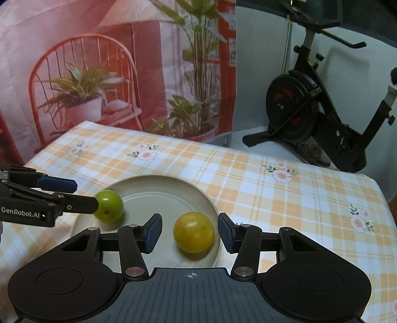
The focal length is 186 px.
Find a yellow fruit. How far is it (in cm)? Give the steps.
Position in the image: (194, 232)
Opposite edges: (173, 232), (214, 232)
Size in pixels = 214 - 173 = 41 px
Actual size ≈ 4.4 cm
Depth = focal length · actual size / size in pixels = 186 · 4.4 / 41 = 20.0 cm
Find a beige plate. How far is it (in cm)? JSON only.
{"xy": [173, 183], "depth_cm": 27.1}
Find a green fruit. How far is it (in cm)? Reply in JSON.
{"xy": [109, 205], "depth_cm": 22.0}
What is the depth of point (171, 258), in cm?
20.0
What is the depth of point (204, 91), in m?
0.789
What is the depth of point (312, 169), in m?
0.316
